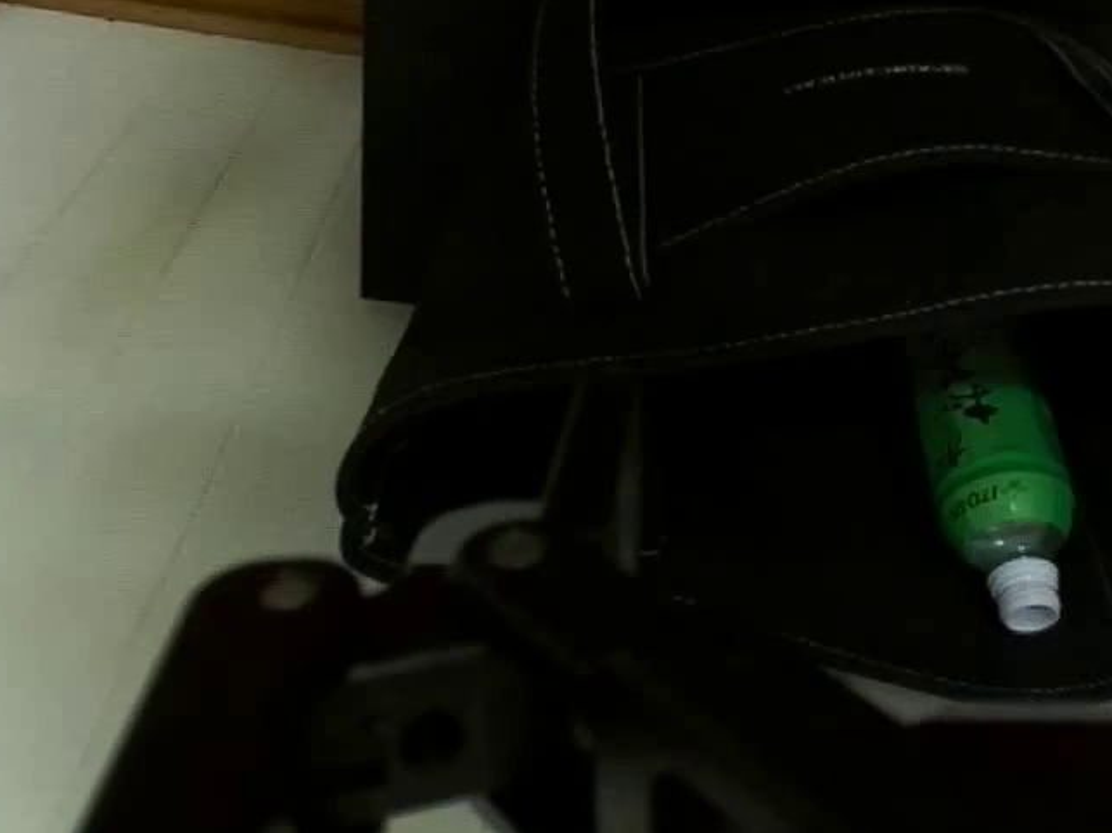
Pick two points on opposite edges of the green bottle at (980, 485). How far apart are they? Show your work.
Physical span ≈ 6.5 cm
Edges: (933, 497), (1065, 464)
Span in pixels = √((1065 − 933)² + (497 − 464)²) = 136 px
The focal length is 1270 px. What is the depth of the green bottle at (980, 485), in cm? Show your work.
Depth = focal length × physical span ÷ span in pixels = 1270 × 6.5 ÷ 136 = 60.7 cm
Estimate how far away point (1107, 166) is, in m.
0.51
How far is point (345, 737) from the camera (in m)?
0.10
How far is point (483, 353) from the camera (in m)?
0.47
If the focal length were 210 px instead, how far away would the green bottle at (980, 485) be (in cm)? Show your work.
Depth = focal length × physical span ÷ span in pixels = 210 × 6.5 ÷ 136 = 10.0 cm
